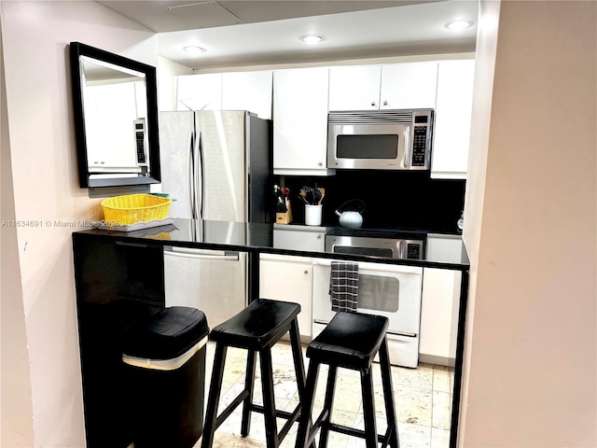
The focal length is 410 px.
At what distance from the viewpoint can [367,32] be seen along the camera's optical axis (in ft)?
9.07

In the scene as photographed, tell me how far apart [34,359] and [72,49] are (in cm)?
116

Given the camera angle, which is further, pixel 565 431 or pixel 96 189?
pixel 96 189

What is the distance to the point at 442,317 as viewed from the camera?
2.86 metres

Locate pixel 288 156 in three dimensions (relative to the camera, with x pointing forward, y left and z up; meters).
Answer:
(3.33, 0.08, 0.54)

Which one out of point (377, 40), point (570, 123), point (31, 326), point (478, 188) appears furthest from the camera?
point (377, 40)

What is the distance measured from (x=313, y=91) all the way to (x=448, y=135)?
105 centimetres

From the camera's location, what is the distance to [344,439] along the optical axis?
2125mm

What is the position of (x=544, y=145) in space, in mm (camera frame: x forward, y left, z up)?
(940, -557, 179)

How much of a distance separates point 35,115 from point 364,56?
256 centimetres

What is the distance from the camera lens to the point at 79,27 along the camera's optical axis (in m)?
1.59

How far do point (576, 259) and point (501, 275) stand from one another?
0.53 feet

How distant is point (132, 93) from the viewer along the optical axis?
1.91 m

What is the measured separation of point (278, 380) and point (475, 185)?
1962mm

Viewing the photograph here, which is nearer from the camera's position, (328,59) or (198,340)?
(198,340)

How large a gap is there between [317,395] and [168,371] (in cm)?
119

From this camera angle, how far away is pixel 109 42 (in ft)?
5.69

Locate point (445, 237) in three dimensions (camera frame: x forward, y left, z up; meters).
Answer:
(1.76, -0.62, -0.06)

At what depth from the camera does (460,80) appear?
113 inches

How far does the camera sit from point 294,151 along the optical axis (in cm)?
332

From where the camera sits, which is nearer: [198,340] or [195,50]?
[198,340]

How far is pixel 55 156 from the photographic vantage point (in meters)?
1.54

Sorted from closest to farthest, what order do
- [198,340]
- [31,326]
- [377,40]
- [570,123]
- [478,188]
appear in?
[570,123] → [478,188] → [31,326] → [198,340] → [377,40]
